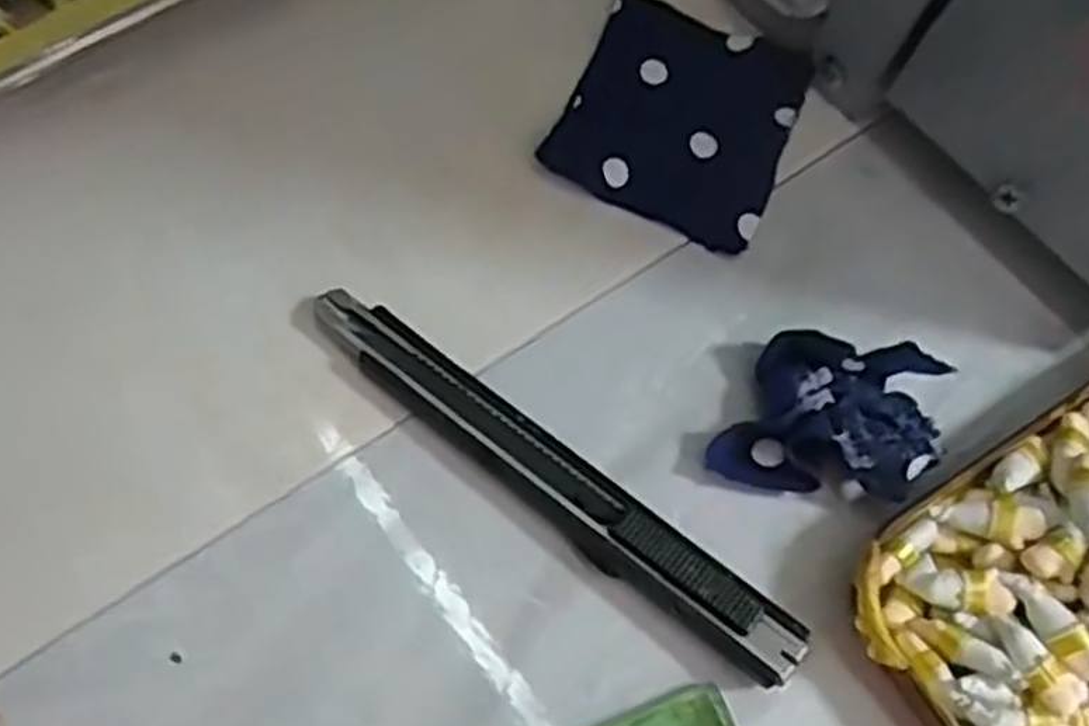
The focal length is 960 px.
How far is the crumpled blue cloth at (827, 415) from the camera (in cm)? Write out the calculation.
Opposite edges: (705, 448), (939, 446)
Real span across the view ≈ 5.4 cm
Span in pixels = √((939 − 705)² + (448 − 446)²) = 234 px
Distance = focal length × real span / span in pixels = 960 × 5.4 / 234 = 22.2 cm
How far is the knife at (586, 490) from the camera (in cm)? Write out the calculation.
Opposite edges: (312, 305), (797, 669)
Real span across the view ≈ 13.9 cm
Span in pixels = √((797 − 312)² + (669 − 305)²) = 606 px
Distance = focal length × real span / span in pixels = 960 × 13.9 / 606 = 22.0 cm
